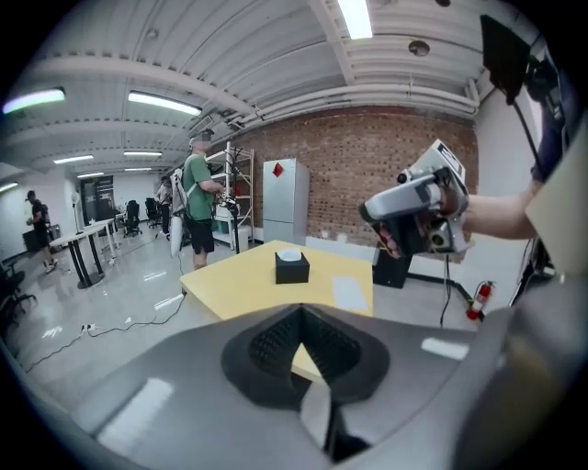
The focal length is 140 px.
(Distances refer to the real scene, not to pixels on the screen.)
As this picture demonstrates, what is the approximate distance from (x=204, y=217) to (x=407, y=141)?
8.459 feet

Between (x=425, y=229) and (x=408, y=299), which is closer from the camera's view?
(x=425, y=229)

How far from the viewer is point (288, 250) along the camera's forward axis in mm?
515

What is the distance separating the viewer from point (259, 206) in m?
2.776

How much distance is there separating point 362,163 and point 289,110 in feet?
4.674

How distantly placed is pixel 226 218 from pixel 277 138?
179.9cm

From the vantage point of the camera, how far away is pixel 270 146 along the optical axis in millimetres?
2357

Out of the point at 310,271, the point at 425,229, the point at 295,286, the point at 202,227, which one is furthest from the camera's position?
the point at 202,227

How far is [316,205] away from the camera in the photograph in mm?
2206

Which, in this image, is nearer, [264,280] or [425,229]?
[425,229]

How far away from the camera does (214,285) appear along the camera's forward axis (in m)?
0.399

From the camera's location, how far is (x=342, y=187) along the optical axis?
6.426ft

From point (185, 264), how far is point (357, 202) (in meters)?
2.868

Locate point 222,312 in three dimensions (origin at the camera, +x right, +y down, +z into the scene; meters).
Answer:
(-0.189, 0.198, 0.301)

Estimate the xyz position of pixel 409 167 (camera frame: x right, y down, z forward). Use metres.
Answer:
(1.499, -0.904, 1.454)

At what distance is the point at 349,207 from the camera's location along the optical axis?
1.977 metres

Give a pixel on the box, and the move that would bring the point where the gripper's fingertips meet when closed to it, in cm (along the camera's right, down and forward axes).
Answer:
(292,267), offset (-2.3, 5.3, 32.9)

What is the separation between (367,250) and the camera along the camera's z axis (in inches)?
77.44
